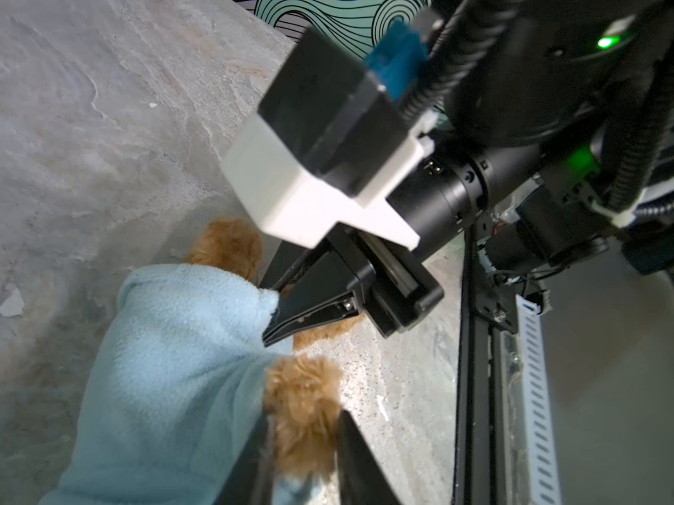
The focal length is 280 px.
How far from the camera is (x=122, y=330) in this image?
11.7 centimetres

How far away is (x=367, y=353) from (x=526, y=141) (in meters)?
0.222

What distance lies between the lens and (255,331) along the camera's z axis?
0.139 m

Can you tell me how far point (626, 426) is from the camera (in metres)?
0.419

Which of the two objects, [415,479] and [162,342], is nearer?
[162,342]

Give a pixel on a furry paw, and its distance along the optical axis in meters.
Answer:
[302,406], 0.083 meters

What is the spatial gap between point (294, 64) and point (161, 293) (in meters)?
0.108

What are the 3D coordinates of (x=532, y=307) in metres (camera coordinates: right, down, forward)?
(0.283, 0.076, 0.452)

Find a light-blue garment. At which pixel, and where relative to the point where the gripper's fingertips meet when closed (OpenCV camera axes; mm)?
(177, 367), offset (-58, -7, 23)

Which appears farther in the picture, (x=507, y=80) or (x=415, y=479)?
(x=415, y=479)

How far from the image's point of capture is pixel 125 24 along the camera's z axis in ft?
1.199

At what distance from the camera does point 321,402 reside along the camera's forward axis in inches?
3.35

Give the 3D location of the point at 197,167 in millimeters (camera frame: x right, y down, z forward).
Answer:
(-161, -91, 310)

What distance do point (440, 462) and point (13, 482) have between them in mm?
328

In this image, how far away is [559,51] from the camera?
10.3cm

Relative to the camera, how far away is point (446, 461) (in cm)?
28.3

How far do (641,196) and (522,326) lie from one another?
0.306 meters

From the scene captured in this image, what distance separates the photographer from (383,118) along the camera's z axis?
0.239ft

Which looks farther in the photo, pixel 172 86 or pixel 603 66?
pixel 172 86
